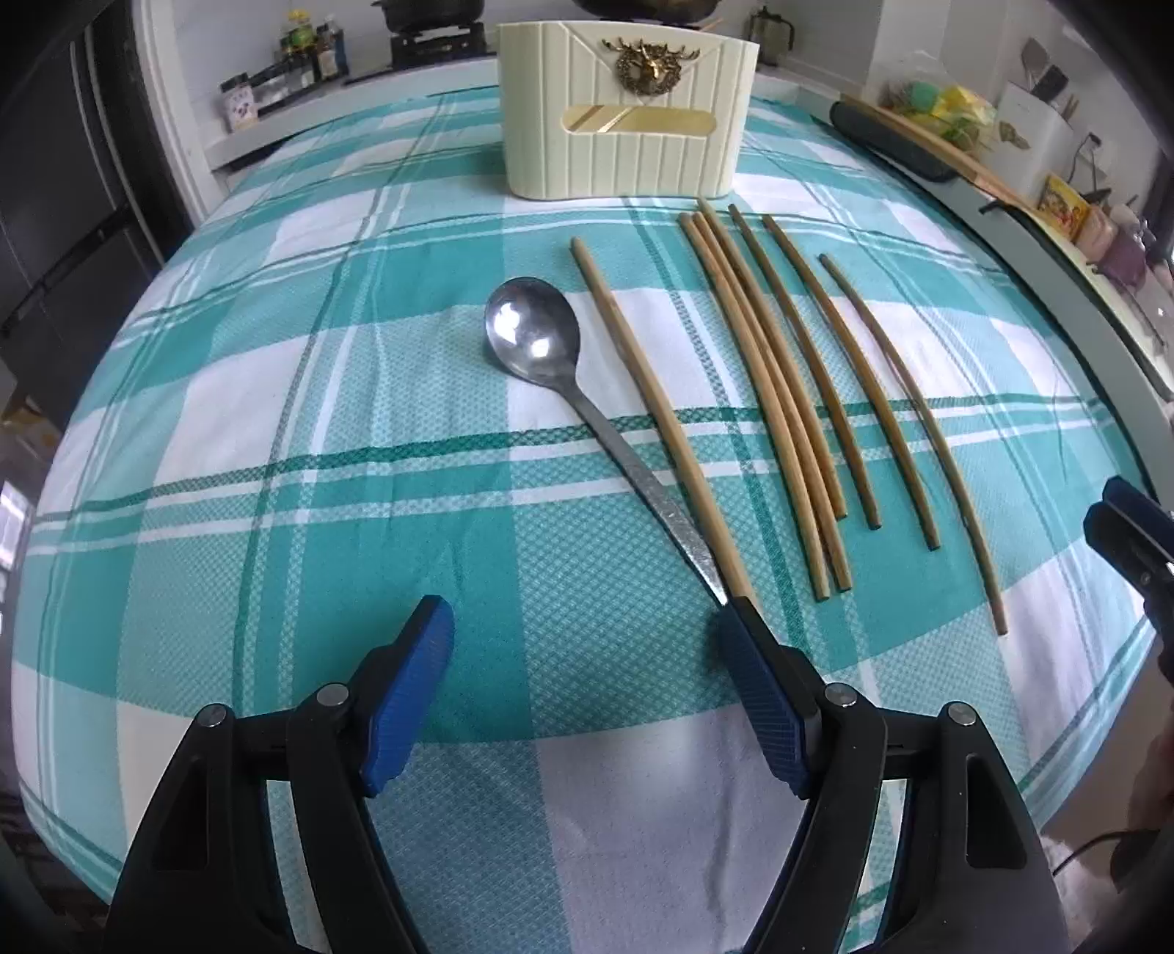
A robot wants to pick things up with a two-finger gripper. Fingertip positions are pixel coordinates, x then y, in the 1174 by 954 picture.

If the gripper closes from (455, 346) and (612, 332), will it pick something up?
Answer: Yes

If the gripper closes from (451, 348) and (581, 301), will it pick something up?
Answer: Yes

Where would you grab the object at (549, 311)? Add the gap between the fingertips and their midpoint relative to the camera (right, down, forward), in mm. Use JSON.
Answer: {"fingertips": [[460, 346], [608, 333]], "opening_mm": 57, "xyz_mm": [-19, -57, 167]}

